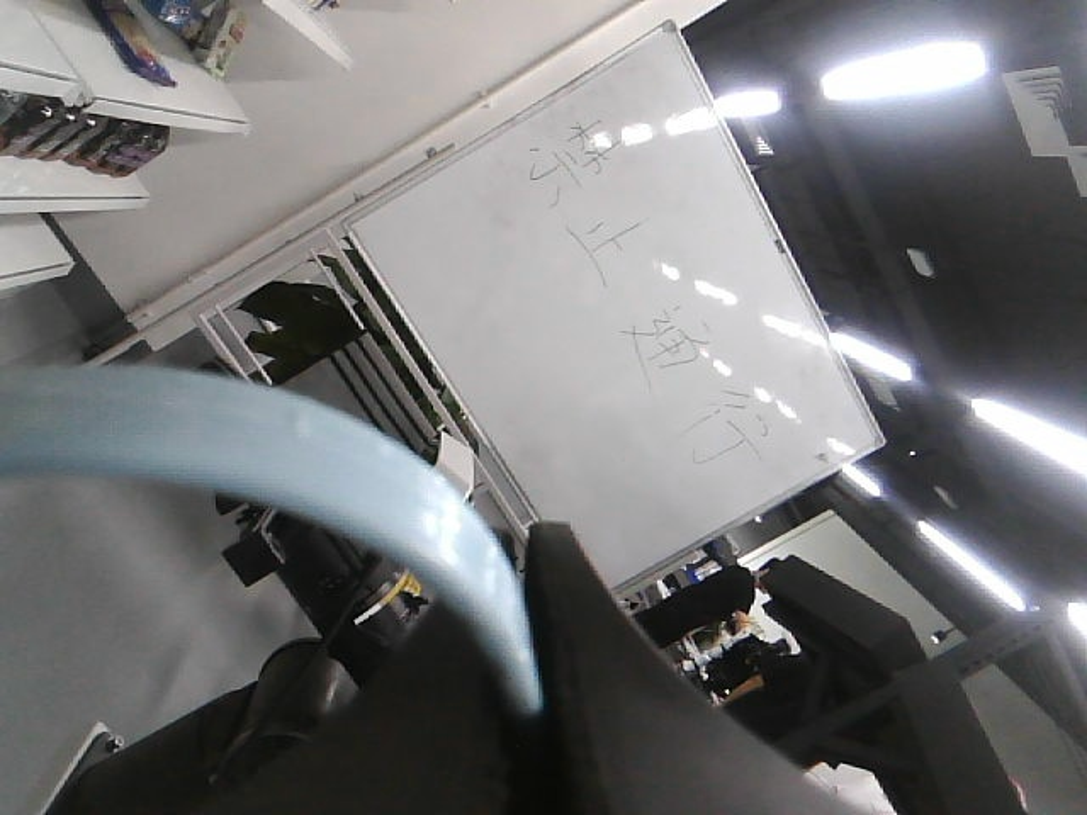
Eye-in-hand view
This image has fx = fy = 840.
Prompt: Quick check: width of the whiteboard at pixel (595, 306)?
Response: Approximately 34.3 inches

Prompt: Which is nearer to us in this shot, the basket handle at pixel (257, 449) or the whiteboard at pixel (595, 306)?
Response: The basket handle

